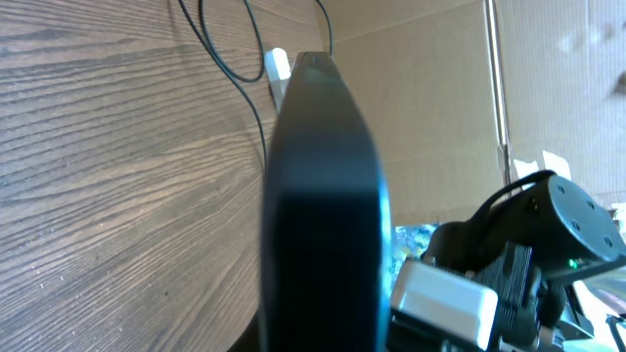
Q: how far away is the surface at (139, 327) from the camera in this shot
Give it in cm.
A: The camera is 28.7 cm from the surface at (139, 327).
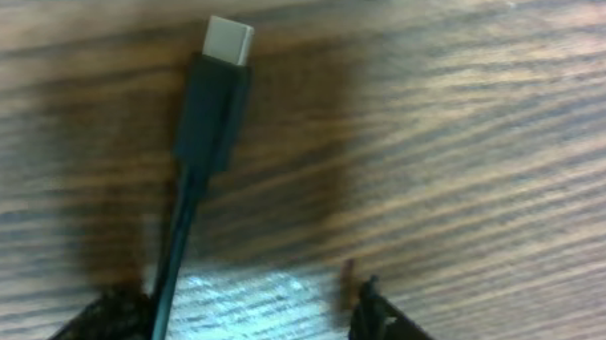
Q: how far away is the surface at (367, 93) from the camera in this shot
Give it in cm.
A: The camera is 9.2 cm from the surface at (367, 93).
